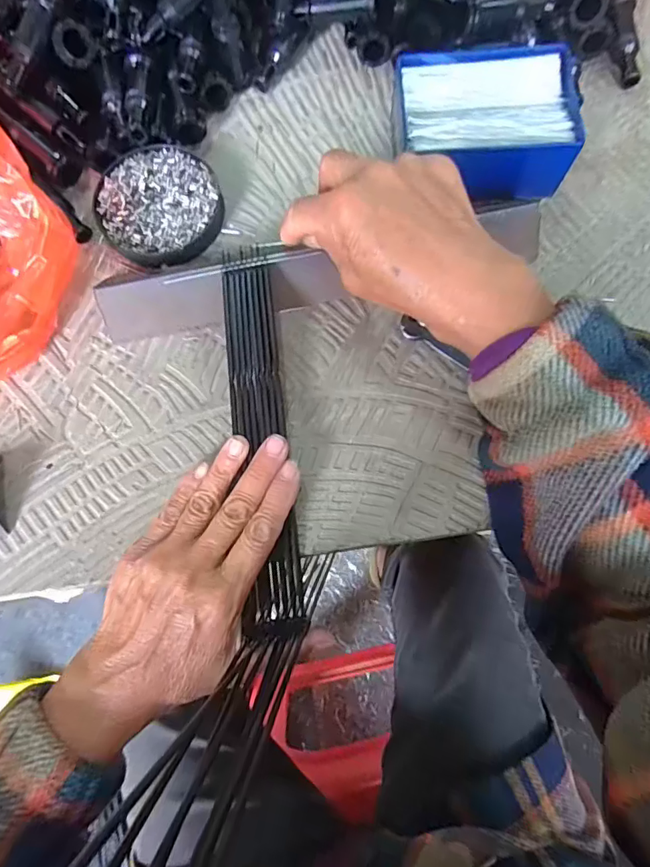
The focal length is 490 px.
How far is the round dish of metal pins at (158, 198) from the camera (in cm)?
33.6
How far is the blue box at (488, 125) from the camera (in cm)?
32.3
